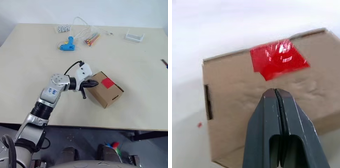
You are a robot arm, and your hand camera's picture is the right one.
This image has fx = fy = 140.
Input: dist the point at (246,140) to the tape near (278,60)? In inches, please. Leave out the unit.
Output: 3.3
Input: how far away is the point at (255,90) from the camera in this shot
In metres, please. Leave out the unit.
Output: 0.110
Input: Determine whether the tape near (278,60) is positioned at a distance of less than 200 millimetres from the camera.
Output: yes
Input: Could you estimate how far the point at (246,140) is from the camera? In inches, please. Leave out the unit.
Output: 2.4
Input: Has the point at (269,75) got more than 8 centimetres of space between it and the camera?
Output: yes
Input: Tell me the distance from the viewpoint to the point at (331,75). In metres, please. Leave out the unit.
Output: 0.109
